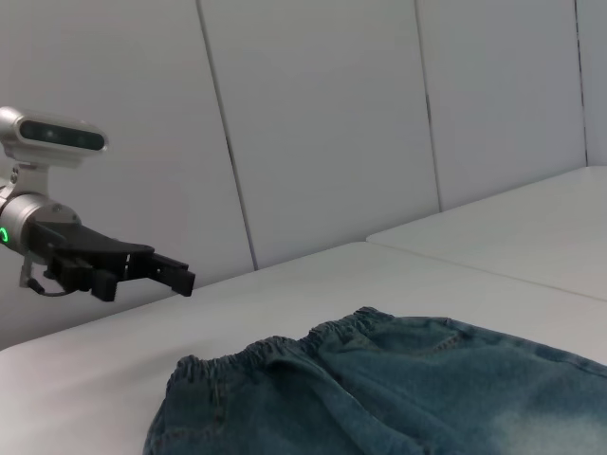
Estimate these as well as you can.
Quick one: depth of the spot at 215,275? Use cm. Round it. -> Approx. 91 centimetres.
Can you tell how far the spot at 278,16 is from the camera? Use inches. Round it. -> Approx. 35 inches.
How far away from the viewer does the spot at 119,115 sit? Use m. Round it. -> Approx. 0.81 metres.
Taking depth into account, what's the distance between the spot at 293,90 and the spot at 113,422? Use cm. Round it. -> Approx. 58 centimetres.
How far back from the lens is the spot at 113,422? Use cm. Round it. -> Approx. 53 centimetres.
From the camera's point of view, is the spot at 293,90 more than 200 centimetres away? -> Nope.
